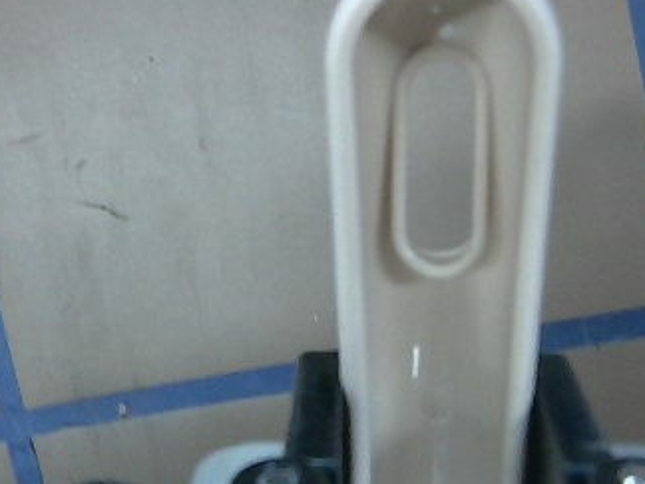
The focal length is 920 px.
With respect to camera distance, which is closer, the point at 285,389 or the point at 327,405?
the point at 327,405

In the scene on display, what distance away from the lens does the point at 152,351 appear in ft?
1.025

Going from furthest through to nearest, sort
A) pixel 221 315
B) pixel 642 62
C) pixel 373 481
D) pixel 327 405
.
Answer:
pixel 221 315, pixel 642 62, pixel 373 481, pixel 327 405

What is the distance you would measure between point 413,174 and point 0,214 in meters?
0.142

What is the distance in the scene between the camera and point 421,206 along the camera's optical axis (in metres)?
0.295

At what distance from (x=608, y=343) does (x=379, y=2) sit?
0.633 ft

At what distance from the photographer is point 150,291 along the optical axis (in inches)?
12.24

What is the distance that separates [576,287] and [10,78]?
7.93 inches

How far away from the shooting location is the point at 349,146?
0.439 feet

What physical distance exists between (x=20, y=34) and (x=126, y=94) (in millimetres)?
44

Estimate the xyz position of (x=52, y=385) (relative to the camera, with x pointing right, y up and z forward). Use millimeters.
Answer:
(-92, -49, 321)

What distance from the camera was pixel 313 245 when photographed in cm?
30.2

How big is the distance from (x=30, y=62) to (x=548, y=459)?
0.246m

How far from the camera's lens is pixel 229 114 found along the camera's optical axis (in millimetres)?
303

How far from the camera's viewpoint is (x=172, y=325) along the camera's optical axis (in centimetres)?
31.0

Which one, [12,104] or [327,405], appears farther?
[12,104]

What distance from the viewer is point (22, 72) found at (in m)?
0.317

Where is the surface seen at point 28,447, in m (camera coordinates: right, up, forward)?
(-0.101, -0.071, 0.326)

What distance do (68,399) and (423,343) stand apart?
0.201 meters

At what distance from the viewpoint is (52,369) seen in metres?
0.321

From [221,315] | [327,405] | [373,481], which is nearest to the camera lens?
[327,405]

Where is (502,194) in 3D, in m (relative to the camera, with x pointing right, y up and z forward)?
(0.028, 0.007, 0.142)

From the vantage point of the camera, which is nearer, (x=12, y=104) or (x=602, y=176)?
(x=602, y=176)
